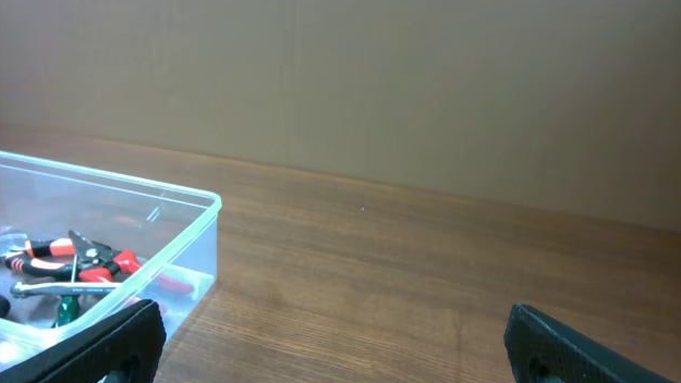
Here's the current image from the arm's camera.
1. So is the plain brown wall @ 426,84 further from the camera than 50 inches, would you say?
no
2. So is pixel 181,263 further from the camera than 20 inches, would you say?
no
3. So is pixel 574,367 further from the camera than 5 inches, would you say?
no
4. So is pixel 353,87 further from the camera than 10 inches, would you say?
yes
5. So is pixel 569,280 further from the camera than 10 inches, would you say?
yes
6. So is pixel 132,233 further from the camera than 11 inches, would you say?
yes
